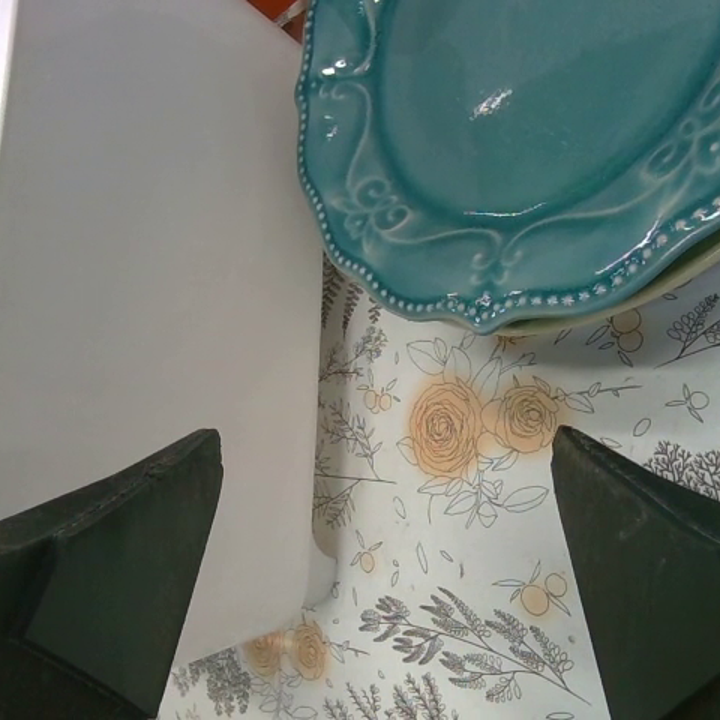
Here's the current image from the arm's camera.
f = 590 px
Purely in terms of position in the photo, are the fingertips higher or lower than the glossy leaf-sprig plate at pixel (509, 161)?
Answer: Lower.
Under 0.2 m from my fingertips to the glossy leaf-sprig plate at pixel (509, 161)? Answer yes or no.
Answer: Yes.
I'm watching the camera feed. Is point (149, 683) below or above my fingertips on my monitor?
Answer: Below.
